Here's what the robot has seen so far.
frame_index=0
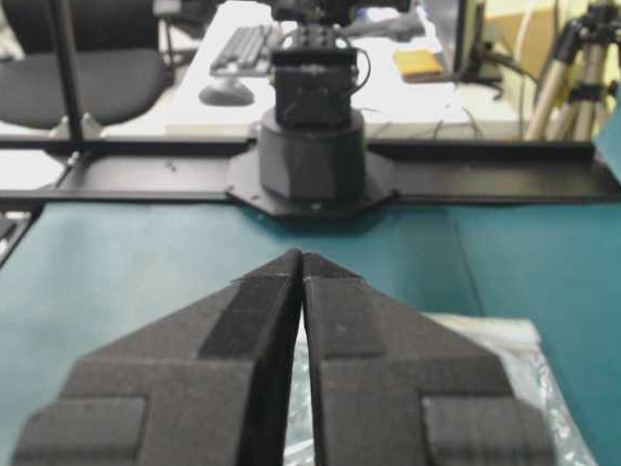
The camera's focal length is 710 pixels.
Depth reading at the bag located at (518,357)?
approximately 0.6 m
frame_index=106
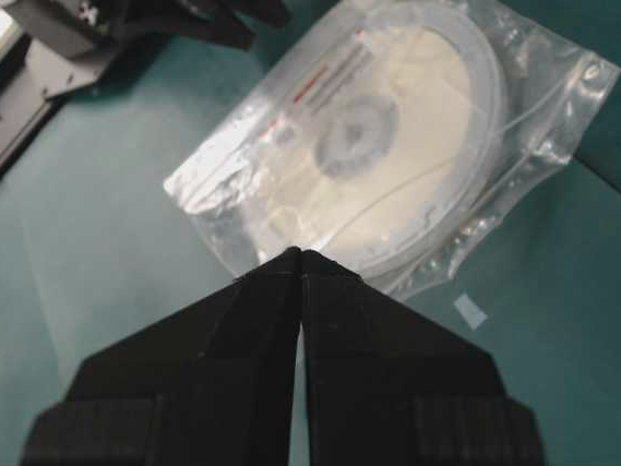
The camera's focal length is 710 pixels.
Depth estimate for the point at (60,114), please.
approximately 0.6 m
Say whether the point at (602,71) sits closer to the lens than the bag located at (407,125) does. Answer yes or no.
yes
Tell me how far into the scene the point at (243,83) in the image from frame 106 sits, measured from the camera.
approximately 0.5 m
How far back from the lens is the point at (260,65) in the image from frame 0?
approximately 1.3 m
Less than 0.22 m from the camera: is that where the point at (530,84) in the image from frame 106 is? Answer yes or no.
no
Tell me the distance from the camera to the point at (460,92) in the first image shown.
approximately 1.3 m
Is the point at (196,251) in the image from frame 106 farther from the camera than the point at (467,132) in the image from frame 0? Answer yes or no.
no
